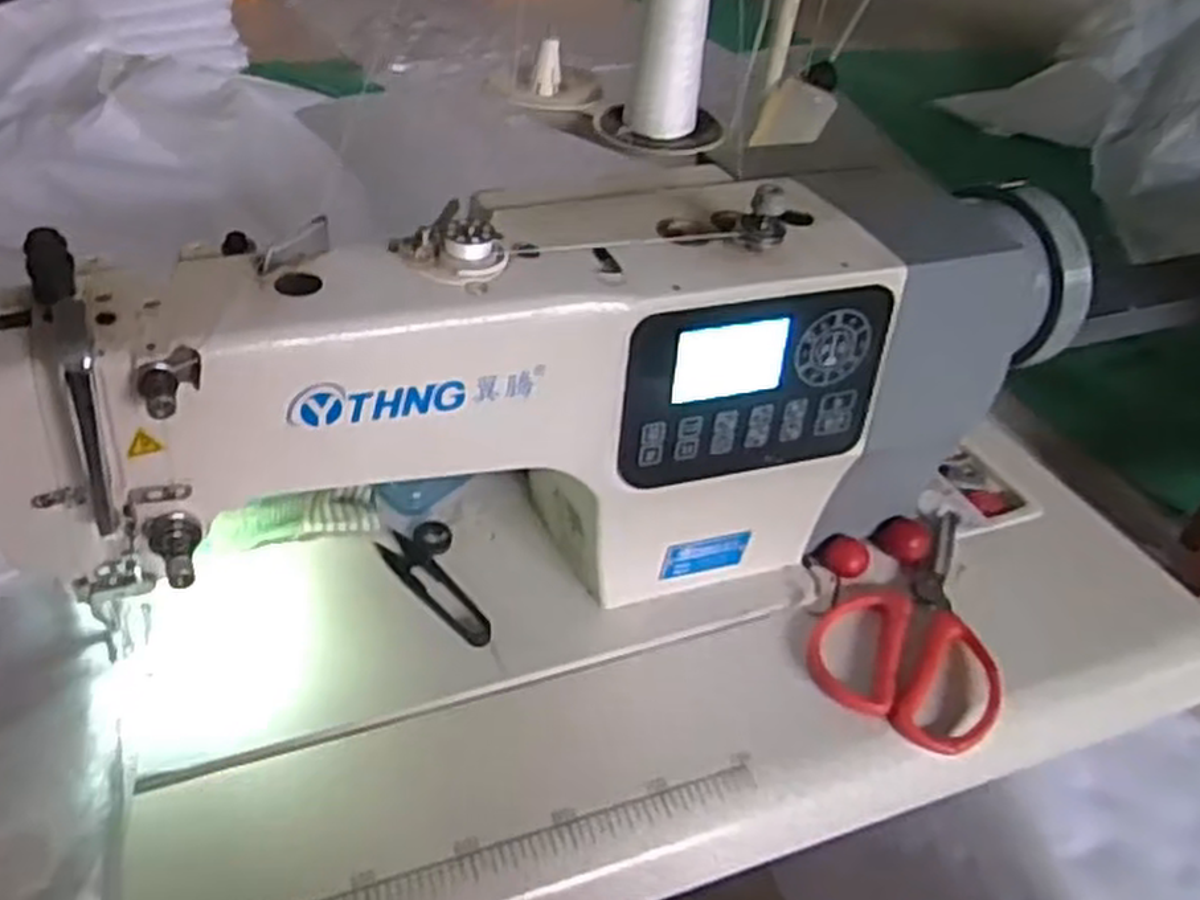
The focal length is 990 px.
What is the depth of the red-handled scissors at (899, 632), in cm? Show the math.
Edge pixels: (941, 512), (941, 756)
True size across the view: about 14.9 cm
Size in the image = 756 - 512 = 244 px
Depth = focal length * true size / size in the image = 990 * 14.9 / 244 = 60.5 cm
